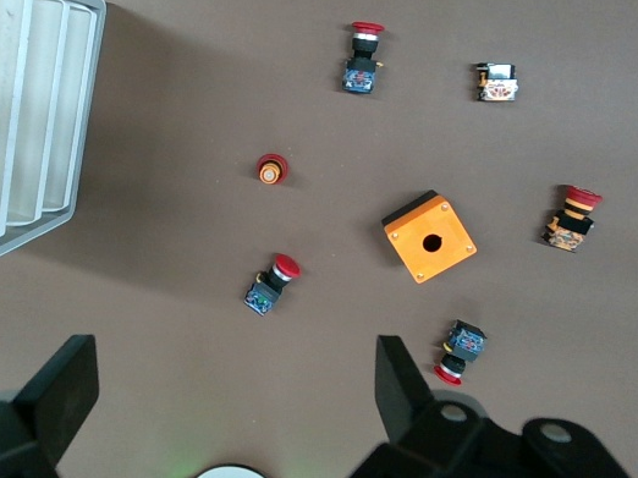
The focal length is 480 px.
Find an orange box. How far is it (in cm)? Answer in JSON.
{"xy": [428, 236], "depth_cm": 54.5}
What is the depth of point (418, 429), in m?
0.10
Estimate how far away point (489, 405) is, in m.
0.64
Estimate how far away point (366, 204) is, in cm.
59.7
